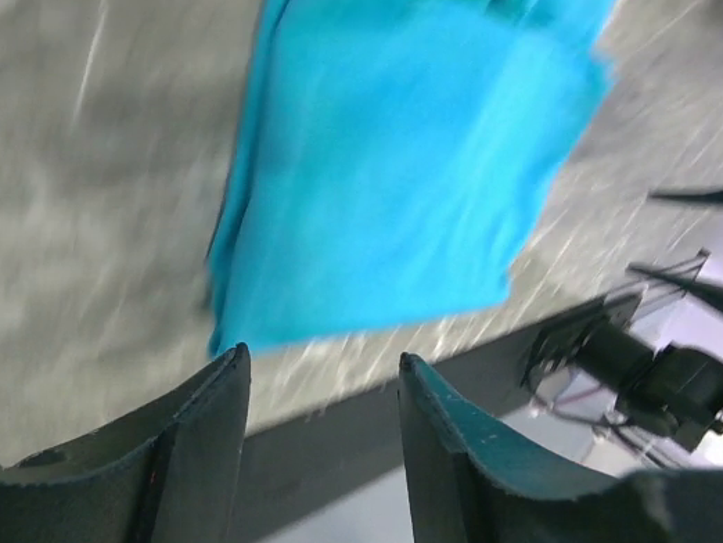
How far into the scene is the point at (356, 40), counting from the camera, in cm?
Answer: About 21.0 centimeters.
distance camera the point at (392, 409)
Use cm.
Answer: Close to 40.7 centimeters.
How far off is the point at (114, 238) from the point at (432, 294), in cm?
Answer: That's roughly 17.8 centimeters.
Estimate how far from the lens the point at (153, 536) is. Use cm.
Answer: The depth is 7.4 centimeters.
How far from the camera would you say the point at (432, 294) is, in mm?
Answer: Estimated at 316 millimeters.
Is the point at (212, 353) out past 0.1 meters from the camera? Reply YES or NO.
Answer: YES.
